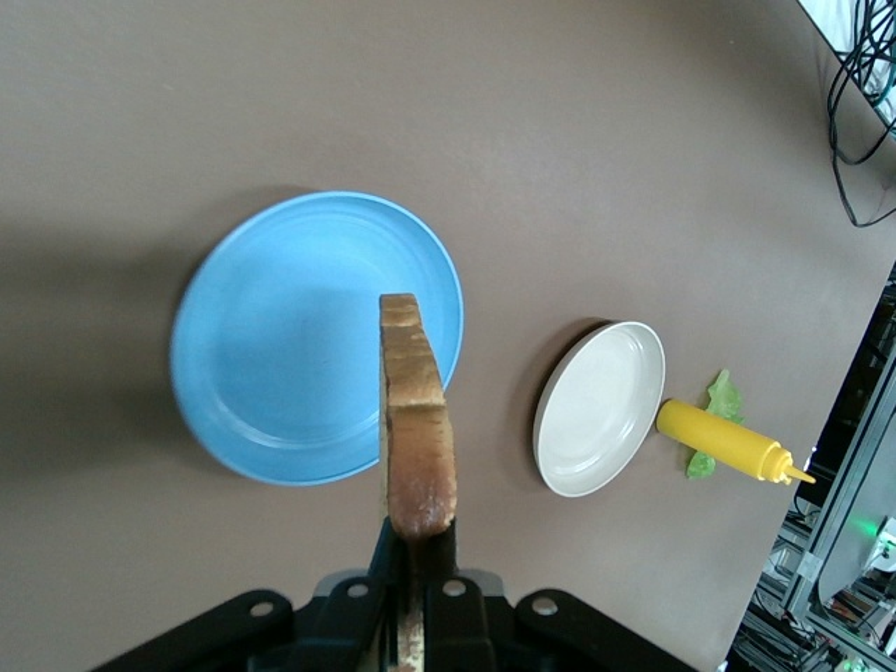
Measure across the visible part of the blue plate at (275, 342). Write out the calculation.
Real span: about 19.9 cm
Opposite edges: (210, 450), (417, 218)
Apparent span = sqrt((417 - 210)^2 + (450 - 218)^2) = 311 px
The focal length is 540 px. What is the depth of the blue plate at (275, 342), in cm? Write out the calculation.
Depth = focal length * real span / apparent span = 540 * 19.9 / 311 = 34.6 cm
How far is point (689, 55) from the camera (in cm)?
51.3
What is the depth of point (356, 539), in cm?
45.2
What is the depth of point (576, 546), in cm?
68.4
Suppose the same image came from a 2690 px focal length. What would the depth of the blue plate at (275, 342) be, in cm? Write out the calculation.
Depth = focal length * real span / apparent span = 2690 * 19.9 / 311 = 172.1 cm
